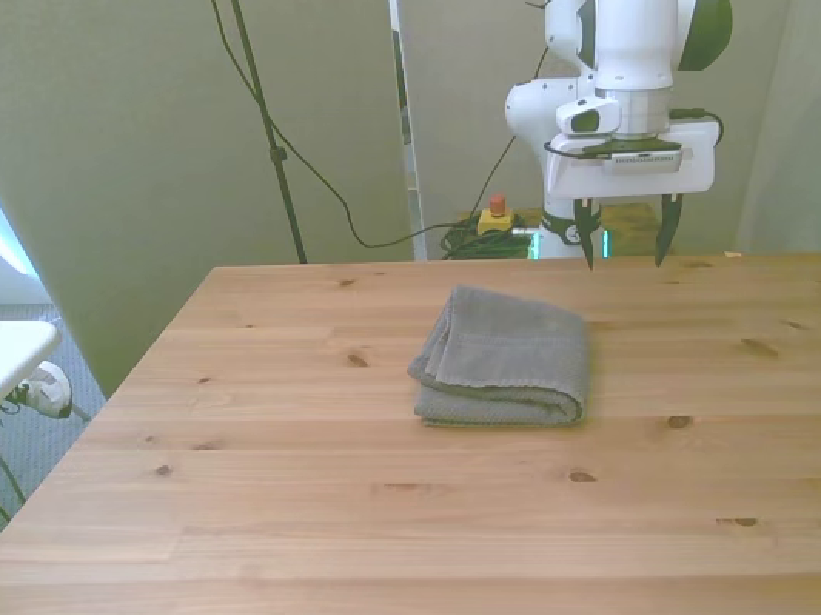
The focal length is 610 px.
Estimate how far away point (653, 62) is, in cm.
63.8
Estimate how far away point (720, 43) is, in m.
0.71
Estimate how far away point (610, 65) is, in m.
0.65
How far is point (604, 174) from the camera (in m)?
0.71
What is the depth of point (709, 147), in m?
0.70
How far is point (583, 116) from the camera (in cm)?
67.1
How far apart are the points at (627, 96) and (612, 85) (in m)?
0.02
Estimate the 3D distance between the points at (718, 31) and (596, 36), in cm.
15.3
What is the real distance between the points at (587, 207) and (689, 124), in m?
0.15
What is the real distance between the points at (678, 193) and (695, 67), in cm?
15.3
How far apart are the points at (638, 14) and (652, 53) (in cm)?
4.1
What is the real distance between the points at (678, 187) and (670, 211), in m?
0.03
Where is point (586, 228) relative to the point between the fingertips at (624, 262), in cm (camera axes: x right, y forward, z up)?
-5.5, -3.3, 4.0
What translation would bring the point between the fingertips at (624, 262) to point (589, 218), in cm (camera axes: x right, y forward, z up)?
-5.3, -3.9, 5.2
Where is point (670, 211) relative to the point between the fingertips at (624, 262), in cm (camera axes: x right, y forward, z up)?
4.6, -4.4, 5.9
